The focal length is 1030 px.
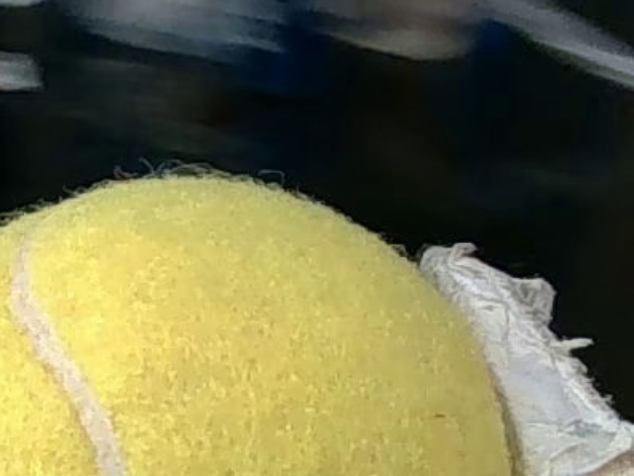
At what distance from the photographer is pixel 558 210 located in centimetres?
52.5

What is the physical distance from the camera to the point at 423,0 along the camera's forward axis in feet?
1.927

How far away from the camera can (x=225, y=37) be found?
0.598 meters

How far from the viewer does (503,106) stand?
59.2 centimetres

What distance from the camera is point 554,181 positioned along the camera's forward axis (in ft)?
1.782

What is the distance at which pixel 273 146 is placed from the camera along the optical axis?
0.544 meters

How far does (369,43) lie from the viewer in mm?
612

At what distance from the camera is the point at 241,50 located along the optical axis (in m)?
0.571
